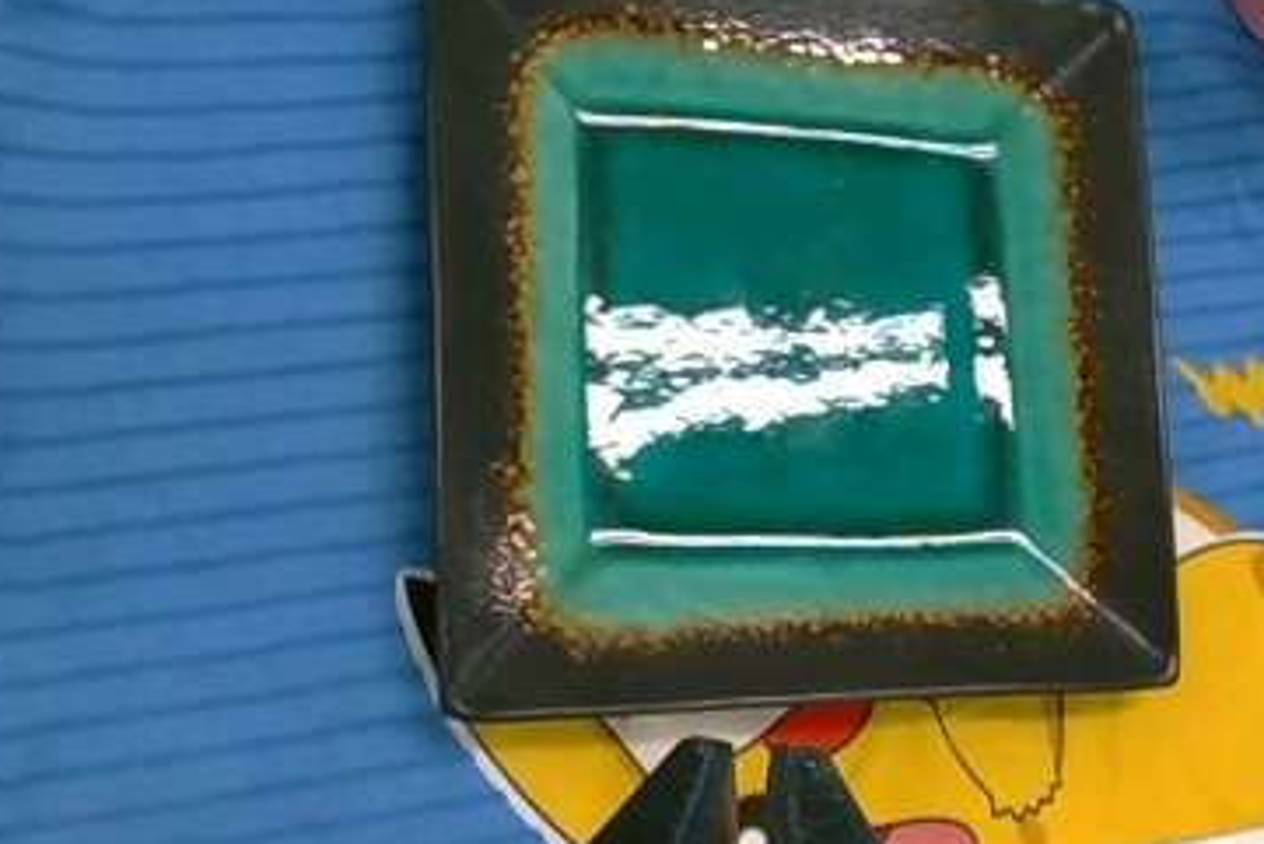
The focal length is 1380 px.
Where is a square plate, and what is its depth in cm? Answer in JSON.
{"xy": [800, 404], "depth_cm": 37.8}
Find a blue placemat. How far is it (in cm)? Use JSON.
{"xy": [162, 264], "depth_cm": 33.8}
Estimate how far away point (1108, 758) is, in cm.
40.1
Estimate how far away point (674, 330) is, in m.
0.369
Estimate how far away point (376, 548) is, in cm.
34.8
